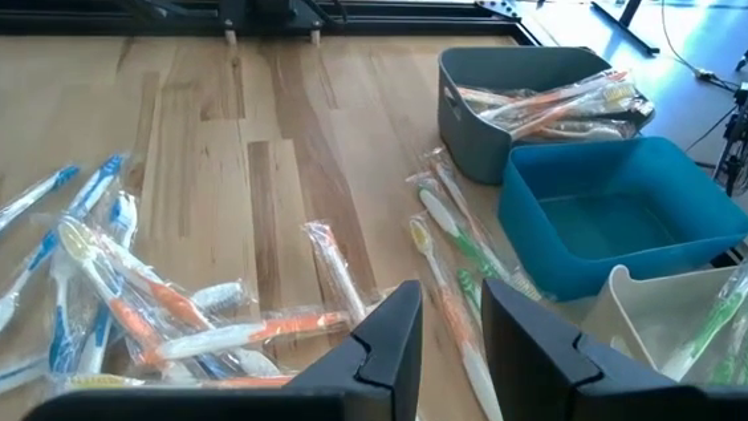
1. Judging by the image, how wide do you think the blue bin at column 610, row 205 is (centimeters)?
Maybe 19.4 centimeters.
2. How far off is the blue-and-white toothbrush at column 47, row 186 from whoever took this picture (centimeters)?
The camera is 33.8 centimeters from the blue-and-white toothbrush at column 47, row 186.
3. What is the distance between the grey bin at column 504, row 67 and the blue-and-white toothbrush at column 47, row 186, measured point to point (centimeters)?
Roughly 44.2 centimeters in a straight line.
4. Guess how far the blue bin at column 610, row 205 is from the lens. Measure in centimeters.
Around 43.7 centimeters.
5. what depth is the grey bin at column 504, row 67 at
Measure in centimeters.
Close to 48.1 centimeters.
